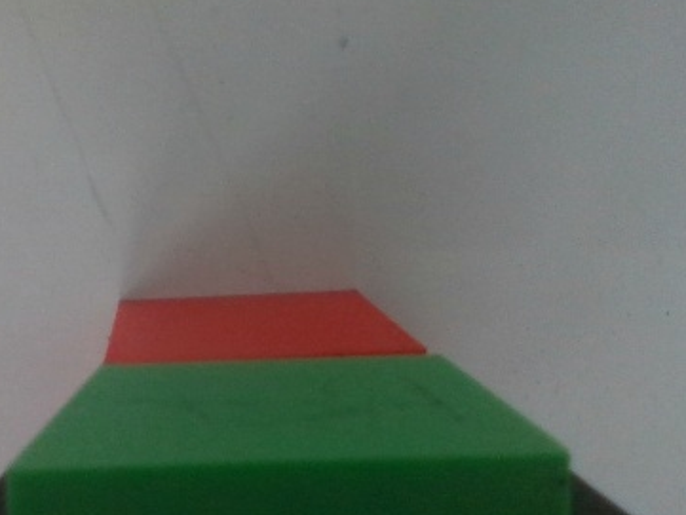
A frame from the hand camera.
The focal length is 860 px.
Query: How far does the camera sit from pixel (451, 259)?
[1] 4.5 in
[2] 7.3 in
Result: [2]
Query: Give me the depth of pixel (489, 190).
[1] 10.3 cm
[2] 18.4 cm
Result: [2]
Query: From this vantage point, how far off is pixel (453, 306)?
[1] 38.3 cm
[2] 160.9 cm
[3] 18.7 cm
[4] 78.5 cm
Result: [3]
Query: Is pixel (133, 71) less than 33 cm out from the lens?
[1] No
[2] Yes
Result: [2]
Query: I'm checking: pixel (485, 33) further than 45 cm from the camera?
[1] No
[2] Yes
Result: [1]
